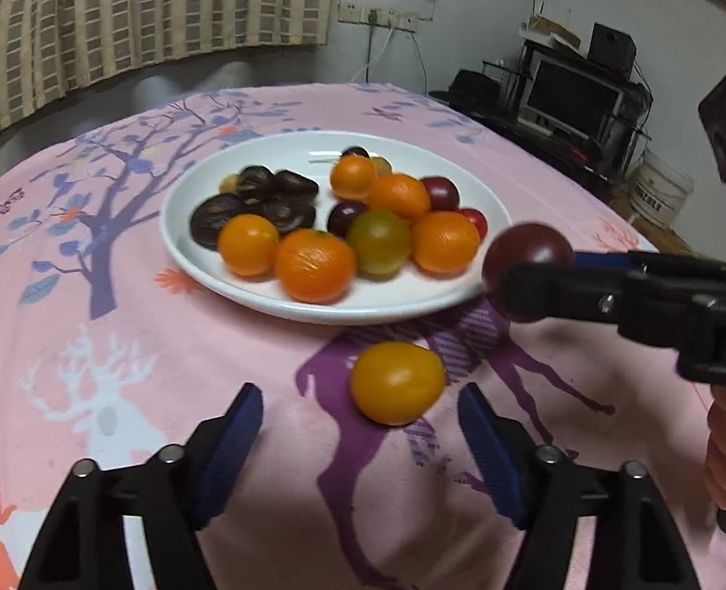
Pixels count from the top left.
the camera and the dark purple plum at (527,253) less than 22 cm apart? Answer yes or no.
Yes

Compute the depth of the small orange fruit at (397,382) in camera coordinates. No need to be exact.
12 cm

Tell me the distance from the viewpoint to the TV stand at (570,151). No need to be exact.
86 cm

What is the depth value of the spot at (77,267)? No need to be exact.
18 cm

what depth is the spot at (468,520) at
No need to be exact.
11 cm

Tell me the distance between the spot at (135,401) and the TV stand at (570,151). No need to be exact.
121 cm

